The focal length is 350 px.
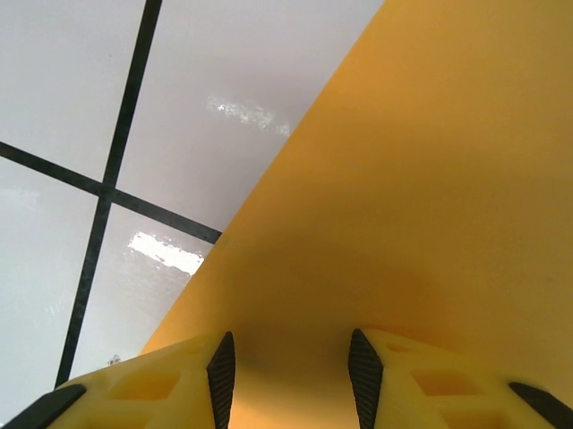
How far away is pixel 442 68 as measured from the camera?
75 millimetres

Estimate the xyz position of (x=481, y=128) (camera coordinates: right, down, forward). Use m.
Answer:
(0.043, -0.020, 0.077)

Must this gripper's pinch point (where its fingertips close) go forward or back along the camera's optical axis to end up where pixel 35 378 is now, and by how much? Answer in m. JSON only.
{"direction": "forward", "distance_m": 0.018}

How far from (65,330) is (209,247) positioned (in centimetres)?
5.5

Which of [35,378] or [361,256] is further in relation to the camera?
[35,378]

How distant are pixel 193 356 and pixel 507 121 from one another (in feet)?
0.276

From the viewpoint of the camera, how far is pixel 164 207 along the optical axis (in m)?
0.093

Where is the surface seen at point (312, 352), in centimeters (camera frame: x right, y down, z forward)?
(0.7, 3.6, 9.4)

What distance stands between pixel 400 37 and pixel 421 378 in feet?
0.233

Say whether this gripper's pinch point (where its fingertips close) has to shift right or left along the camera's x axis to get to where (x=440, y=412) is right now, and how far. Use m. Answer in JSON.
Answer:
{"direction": "right", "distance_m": 0.023}

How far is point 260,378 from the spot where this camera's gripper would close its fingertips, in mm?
15

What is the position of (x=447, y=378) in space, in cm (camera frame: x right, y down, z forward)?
(3.2, 3.2, 6.9)

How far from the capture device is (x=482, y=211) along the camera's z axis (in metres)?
0.080

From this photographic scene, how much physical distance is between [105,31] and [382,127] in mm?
71

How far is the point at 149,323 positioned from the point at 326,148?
0.069 m

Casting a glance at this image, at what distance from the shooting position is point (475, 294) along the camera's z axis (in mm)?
85

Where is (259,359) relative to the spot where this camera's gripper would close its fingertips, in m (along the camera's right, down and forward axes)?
(-0.009, 0.005, 0.004)

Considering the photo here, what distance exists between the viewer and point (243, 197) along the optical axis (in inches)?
3.50

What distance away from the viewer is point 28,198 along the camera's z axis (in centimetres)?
9.8

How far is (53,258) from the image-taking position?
0.331 ft

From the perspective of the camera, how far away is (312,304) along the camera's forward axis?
0.300 feet

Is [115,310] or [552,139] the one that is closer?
[552,139]

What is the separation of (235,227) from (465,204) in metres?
0.055

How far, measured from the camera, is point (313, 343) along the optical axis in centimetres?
9.4
